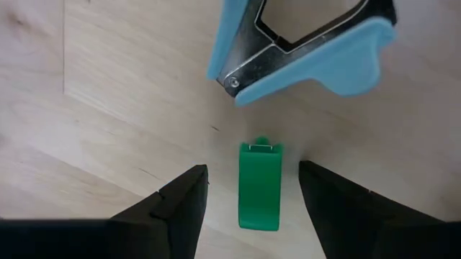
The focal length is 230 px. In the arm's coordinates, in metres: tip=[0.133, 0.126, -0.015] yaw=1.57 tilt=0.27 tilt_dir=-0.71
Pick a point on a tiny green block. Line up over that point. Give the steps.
Tiny green block: pixel (259, 188)
Spot straight below the gripper: (254, 170)
Error right in the image ≈ 0.003 m
Error up in the image ≈ 0.006 m, after correcting for the viewing angle (in raw pixels, the point is below the landing spot)
Image right, in the arm's axes = (cos(yaw), sin(yaw)) = (cos(1.57), sin(1.57)) = (0.001, 1.000)
Image up, in the arm's axes = (-sin(yaw), cos(yaw)) = (-1.000, 0.001)
Move = error right * image right + error up * image up = 0.003 * (0.001, 1.000) + 0.006 * (-1.000, 0.001) = (-0.006, 0.003) m
New position = tip + move = (0.133, 0.126) + (-0.006, 0.003) = (0.127, 0.129) m
Distance to move = sqrt((-0.006)^2 + 0.003^2) = 0.007 m
Lined up to begin with (within 0.02 m)? 0.007 < 0.02, so yes
